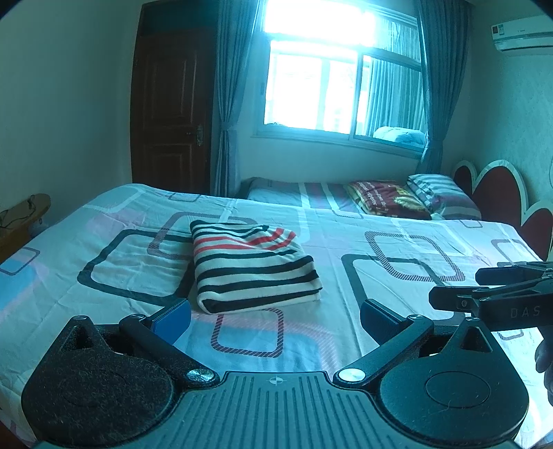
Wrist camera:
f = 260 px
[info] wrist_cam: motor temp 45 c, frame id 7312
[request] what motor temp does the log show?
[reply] the log shows a motor temp of 45 c.
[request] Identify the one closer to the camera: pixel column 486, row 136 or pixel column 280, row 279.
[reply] pixel column 280, row 279
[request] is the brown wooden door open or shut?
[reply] the wooden door is shut.
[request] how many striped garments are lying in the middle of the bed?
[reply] just one
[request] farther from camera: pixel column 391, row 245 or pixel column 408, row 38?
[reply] pixel column 408, row 38
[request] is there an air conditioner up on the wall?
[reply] yes, there is
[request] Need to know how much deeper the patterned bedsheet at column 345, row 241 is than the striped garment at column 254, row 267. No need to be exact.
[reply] about 0.2 metres
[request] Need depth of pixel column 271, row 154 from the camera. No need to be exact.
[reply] about 2.2 metres
